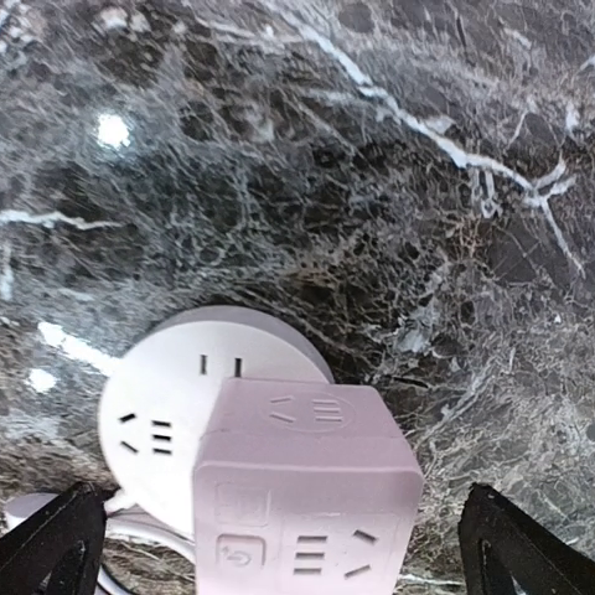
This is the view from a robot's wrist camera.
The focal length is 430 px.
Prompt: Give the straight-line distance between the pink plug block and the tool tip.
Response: 1.0 centimeters.

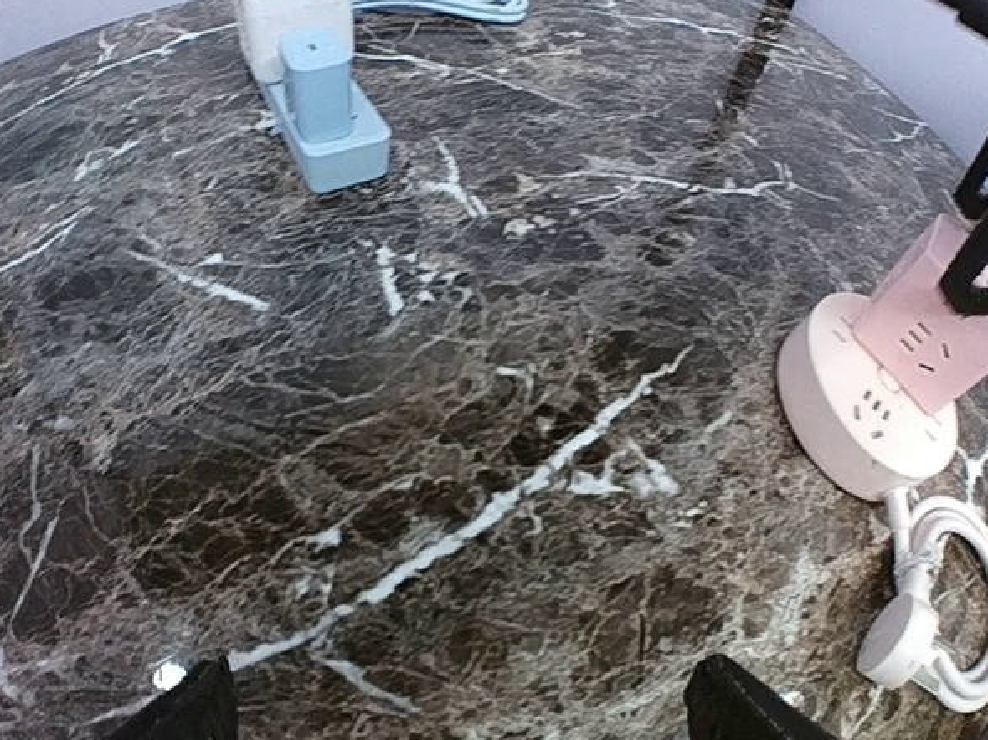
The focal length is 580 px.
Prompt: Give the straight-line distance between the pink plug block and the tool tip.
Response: 23.7 centimeters.

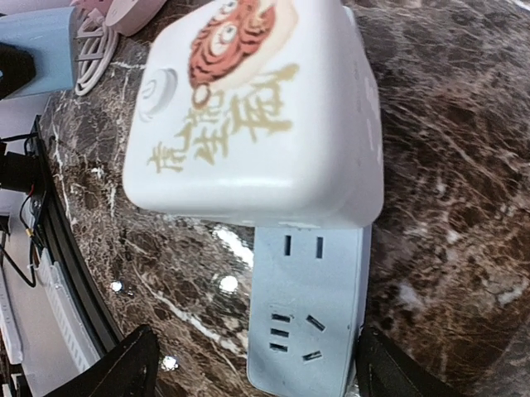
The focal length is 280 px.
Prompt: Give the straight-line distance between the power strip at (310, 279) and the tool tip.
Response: 3.0 centimeters.

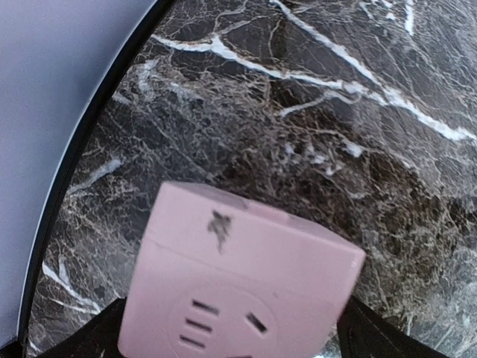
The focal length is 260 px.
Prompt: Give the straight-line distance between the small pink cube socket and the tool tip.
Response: 4.4 centimeters.

